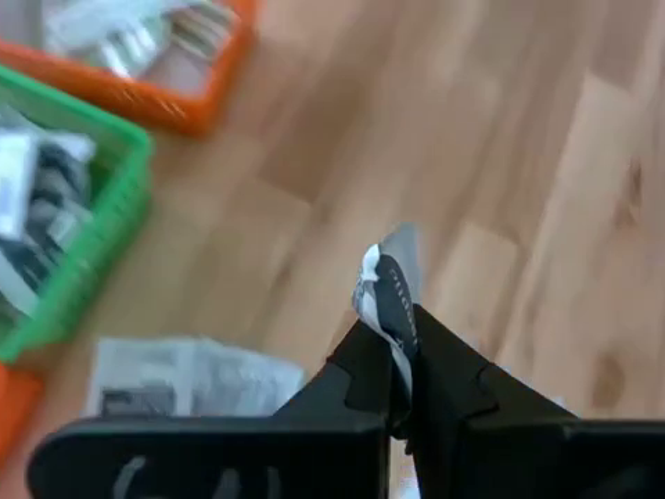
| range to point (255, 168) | 26.6 cm. |
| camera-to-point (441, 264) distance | 25.5 cm. |
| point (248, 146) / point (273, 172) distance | 2.3 cm. |
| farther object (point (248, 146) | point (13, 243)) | Point (248, 146). |
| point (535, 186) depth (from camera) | 27.2 cm. |
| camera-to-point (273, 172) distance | 26.6 cm. |
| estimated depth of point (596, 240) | 26.4 cm. |
